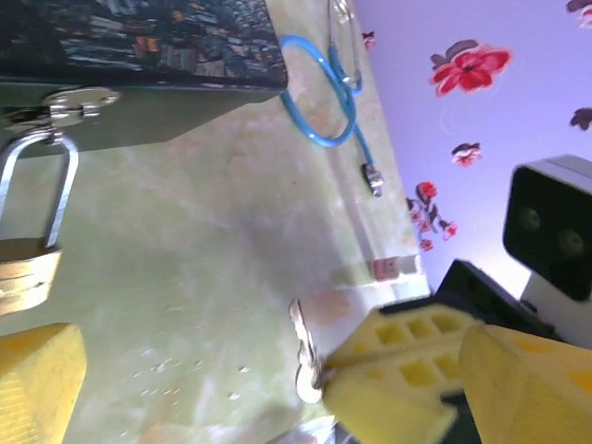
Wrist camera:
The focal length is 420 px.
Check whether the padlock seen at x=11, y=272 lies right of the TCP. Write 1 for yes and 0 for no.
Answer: 0
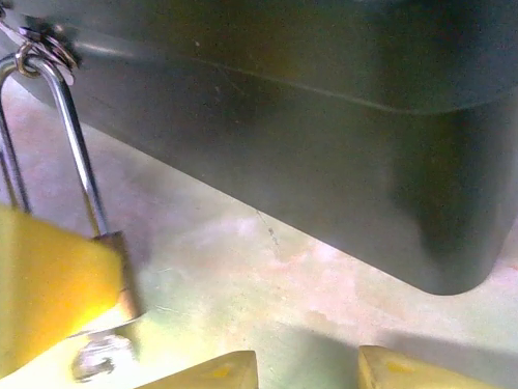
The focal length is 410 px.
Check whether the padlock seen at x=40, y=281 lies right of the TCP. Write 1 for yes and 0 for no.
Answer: 0
